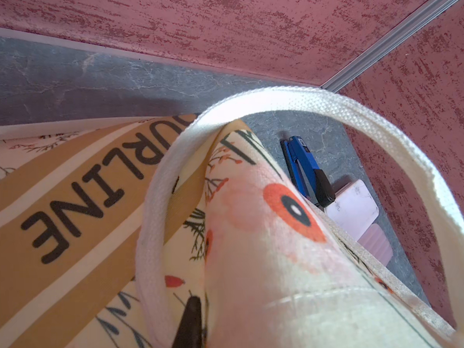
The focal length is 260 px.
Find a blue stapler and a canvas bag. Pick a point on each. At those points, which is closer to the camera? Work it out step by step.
Blue stapler: pixel (297, 155), depth ≈ 53.1 cm
Canvas bag: pixel (318, 324), depth ≈ 6.5 cm
Comparison: 6.5 < 53.1
Closer: canvas bag
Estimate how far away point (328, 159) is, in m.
0.646
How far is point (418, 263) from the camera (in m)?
0.689
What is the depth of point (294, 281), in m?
0.073
